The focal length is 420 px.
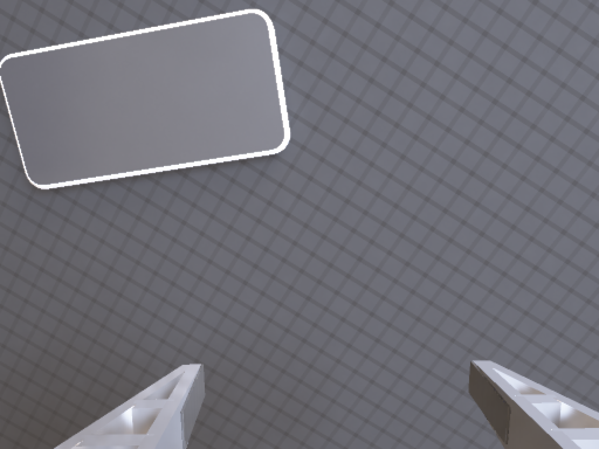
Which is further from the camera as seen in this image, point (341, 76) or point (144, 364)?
point (144, 364)

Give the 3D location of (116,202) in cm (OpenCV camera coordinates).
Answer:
(-10.1, -1.2, 23.1)

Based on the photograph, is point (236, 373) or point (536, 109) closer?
point (536, 109)

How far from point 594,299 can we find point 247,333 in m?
0.190

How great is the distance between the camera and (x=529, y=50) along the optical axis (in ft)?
0.664

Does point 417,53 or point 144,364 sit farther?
point 144,364

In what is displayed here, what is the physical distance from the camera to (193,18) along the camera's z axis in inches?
8.25

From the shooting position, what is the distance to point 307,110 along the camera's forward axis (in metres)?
0.215

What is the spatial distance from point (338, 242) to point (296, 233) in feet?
0.077

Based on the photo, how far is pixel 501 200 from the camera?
21.7 cm

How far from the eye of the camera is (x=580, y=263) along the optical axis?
221 mm

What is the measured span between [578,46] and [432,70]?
2.70 inches

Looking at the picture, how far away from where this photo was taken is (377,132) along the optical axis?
0.215 metres

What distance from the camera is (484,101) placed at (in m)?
0.208

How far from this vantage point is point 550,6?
0.650ft

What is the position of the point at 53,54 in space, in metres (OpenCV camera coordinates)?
(-0.123, -0.085, 0.209)

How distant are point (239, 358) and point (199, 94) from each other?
0.485 feet

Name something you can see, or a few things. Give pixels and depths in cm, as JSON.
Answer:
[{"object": "phone", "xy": [147, 99], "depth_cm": 21.1}]
